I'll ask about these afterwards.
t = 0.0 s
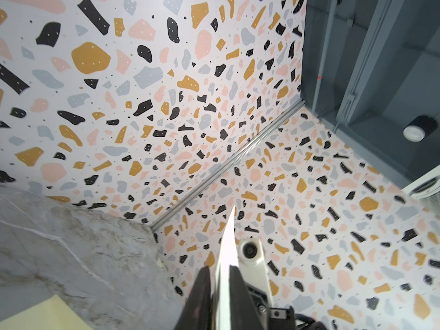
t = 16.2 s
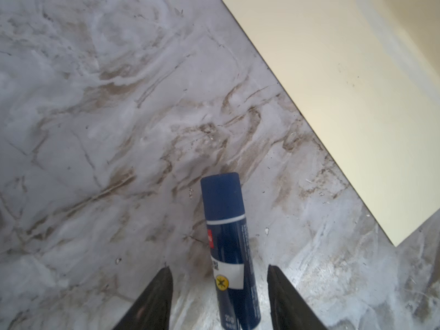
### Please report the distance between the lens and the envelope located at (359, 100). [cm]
14.4 cm.

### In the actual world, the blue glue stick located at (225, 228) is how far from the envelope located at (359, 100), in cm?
13.8 cm.

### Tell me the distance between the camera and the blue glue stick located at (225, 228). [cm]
10.5 cm.

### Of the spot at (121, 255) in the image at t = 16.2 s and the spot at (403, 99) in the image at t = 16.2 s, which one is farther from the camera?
The spot at (403, 99) in the image at t = 16.2 s.

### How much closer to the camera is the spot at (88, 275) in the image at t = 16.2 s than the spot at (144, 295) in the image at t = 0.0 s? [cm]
42.3 cm.

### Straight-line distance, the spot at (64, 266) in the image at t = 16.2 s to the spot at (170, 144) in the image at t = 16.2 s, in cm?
10.4 cm.

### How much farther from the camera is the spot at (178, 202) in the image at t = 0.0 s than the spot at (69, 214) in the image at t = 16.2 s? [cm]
77.1 cm.

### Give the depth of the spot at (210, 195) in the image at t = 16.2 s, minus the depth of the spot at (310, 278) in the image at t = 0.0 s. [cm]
-55.4 cm.

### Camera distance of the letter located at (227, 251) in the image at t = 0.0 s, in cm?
10.6 cm.

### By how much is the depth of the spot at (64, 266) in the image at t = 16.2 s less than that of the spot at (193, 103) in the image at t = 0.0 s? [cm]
48.1 cm.

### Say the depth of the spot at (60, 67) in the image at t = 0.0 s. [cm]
37.1 cm.

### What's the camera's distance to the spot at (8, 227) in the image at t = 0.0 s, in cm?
36.4 cm.

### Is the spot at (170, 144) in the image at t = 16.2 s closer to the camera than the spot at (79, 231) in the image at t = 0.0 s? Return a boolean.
True

